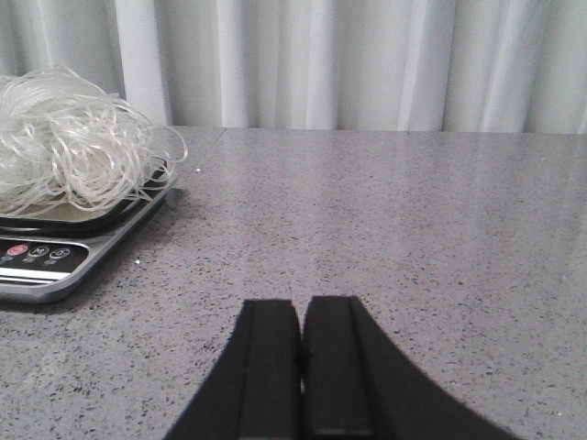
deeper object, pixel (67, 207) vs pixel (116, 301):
Pixel (67, 207)
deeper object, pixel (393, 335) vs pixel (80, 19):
Pixel (80, 19)
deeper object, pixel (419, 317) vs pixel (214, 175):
Pixel (214, 175)
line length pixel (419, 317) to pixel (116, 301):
185 millimeters
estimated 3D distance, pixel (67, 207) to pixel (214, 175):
189 millimeters
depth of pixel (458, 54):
658 millimeters
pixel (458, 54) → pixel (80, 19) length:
551 millimeters
